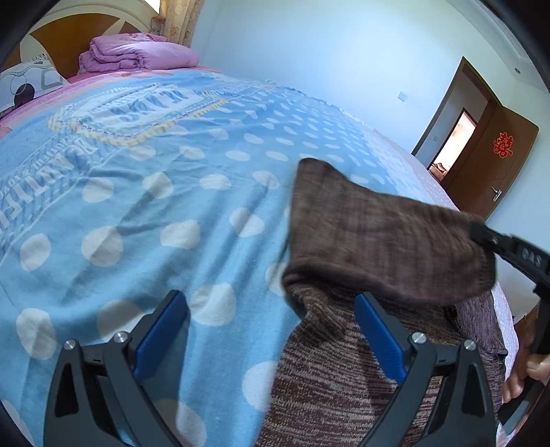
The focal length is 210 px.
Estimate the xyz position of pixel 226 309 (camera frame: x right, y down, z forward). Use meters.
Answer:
(-0.024, 0.042, 0.113)

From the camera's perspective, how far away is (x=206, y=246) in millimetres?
138

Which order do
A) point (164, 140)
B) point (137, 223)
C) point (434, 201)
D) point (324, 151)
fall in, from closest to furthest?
point (137, 223) → point (164, 140) → point (324, 151) → point (434, 201)

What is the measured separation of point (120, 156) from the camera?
162 mm

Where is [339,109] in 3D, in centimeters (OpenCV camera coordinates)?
(43.1, -77.4, 107.8)

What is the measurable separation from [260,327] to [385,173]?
419 millimetres

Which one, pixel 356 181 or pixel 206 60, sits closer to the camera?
pixel 356 181

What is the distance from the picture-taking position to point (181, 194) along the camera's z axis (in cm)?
16.2

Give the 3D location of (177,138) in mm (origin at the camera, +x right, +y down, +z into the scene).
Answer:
(-111, -118, 220)

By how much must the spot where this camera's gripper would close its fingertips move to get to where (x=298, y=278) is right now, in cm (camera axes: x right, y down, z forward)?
(2.0, -0.7, 0.3)

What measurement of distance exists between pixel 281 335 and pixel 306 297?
0.089 feet

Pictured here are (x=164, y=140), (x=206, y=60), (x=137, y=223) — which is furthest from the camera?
(x=206, y=60)

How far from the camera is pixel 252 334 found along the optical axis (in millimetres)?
107

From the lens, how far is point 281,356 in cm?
10.0

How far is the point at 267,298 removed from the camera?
0.13m

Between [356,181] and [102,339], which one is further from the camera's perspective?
[356,181]

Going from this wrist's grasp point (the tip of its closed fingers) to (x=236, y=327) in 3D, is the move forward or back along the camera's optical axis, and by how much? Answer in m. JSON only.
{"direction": "back", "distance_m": 0.023}

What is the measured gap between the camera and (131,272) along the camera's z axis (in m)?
0.10

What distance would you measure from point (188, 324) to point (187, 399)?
41mm

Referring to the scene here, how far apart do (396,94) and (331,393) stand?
239.8 cm

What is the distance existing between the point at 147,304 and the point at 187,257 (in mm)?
40

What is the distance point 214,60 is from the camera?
155.8cm

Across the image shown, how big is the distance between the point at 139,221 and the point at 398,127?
7.924 feet

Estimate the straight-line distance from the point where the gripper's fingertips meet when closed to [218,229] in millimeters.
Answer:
58

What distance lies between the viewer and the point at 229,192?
186mm

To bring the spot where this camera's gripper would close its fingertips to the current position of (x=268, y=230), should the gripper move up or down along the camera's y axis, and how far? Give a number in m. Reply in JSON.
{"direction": "up", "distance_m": 0.039}
